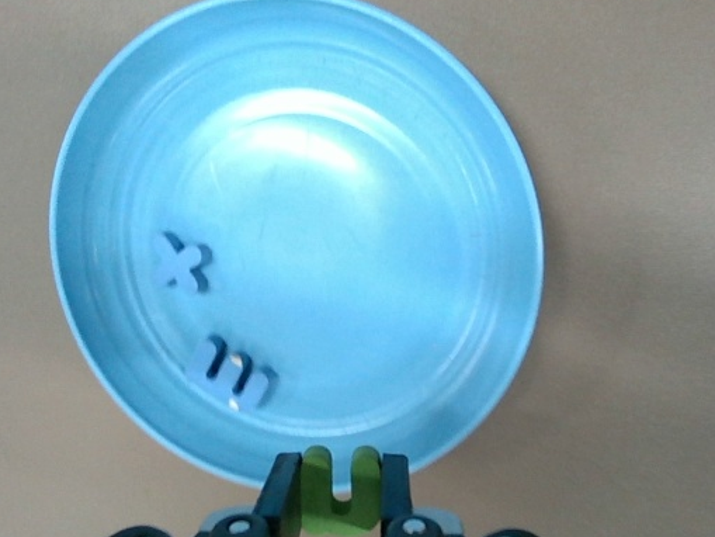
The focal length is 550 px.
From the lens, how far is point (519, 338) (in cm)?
20.4

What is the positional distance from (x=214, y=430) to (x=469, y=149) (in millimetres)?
166

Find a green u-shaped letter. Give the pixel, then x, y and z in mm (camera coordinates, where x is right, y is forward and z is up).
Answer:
[342,519], at (-4, 147, -70)

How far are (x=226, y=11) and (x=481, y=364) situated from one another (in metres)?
0.16

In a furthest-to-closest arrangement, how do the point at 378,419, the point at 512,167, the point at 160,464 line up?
the point at 160,464
the point at 378,419
the point at 512,167

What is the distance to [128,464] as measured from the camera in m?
0.28

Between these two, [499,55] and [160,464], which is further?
[160,464]

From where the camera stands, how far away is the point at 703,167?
8.07 inches

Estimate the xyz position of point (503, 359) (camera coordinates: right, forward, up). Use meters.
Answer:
(0.057, 0.208, -0.035)

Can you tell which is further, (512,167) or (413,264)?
(413,264)

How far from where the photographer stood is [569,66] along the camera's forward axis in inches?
8.15

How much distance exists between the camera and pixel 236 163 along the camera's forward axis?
233 mm

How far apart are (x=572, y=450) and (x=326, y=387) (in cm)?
11.4

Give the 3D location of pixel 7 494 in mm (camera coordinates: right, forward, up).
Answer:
(-193, 297, -124)

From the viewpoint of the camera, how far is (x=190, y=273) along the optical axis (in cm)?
23.9

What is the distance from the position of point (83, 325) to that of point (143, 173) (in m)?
0.07

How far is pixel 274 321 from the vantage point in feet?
0.80

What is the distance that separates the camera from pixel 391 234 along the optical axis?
227 millimetres
